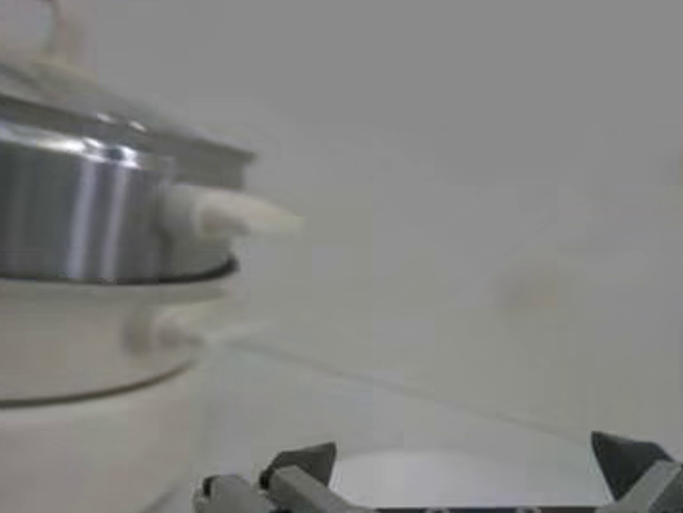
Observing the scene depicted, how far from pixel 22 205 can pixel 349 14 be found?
496mm

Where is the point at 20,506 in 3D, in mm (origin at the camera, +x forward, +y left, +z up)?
(308, 147, -116)

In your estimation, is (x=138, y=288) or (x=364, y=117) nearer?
(x=138, y=288)

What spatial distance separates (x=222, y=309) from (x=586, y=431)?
483mm

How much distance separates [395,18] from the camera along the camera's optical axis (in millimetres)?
682

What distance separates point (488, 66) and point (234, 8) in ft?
0.916

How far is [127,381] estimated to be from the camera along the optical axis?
33.1 cm

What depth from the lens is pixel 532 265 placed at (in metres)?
0.663

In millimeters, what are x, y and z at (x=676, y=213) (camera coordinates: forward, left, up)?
(628, -354, 48)

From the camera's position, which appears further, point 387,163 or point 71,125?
point 387,163

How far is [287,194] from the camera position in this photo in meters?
0.719

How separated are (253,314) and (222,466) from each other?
10.96 inches

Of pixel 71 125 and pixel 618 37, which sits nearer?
pixel 71 125

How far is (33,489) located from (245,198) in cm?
17.1

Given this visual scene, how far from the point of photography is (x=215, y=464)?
0.464m

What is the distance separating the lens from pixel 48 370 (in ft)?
0.989

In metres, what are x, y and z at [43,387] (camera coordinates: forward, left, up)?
(0.303, 0.133, -0.060)

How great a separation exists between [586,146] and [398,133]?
0.200 m

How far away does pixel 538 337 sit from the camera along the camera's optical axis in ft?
2.186

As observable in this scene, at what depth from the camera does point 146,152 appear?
313 millimetres

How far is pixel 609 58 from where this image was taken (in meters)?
0.633

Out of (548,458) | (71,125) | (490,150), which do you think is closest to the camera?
(71,125)

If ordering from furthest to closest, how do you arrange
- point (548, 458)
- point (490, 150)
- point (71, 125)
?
point (490, 150), point (548, 458), point (71, 125)
